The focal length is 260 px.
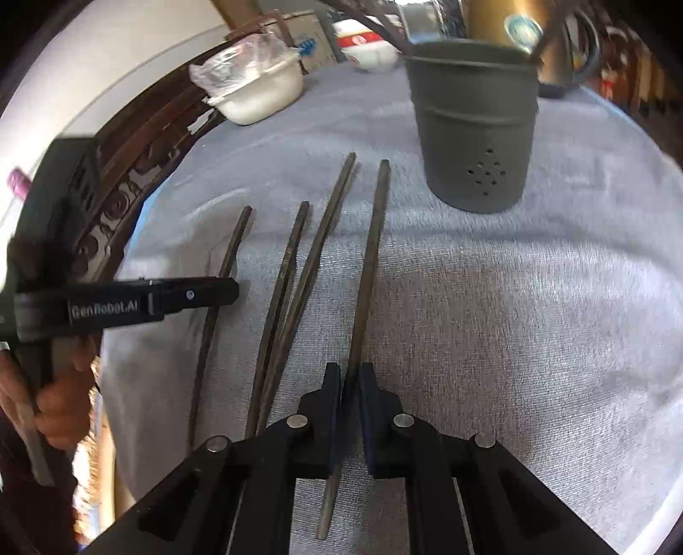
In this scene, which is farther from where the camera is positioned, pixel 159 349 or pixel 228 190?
pixel 228 190

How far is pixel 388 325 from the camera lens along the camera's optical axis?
5.44 inches

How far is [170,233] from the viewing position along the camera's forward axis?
27.5cm

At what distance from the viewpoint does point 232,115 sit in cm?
34.9

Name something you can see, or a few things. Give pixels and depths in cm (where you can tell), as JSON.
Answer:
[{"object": "white wall", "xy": [106, 64]}, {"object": "cup", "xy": [474, 137], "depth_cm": 10.2}, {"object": "worktop", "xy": [533, 341], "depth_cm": 10.8}]

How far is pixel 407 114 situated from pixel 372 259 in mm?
196

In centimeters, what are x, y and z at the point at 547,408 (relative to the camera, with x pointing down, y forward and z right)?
(5.2, 9.2, 9.8)

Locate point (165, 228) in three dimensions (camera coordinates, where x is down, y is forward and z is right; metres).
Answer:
(-0.100, 0.290, -0.248)

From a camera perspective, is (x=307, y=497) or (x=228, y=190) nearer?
(x=307, y=497)

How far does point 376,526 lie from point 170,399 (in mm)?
171

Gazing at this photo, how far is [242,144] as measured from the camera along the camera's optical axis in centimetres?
32.6

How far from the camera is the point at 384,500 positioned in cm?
9.9

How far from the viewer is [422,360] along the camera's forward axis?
125 mm

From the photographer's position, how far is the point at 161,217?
12.35 inches

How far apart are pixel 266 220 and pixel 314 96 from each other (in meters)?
0.30

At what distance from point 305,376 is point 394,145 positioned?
0.673ft

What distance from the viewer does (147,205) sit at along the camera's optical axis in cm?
36.4

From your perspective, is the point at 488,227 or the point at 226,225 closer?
the point at 488,227
